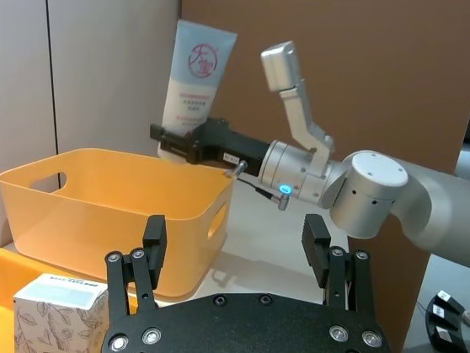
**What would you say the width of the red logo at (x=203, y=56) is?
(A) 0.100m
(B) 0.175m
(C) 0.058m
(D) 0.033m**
(D)

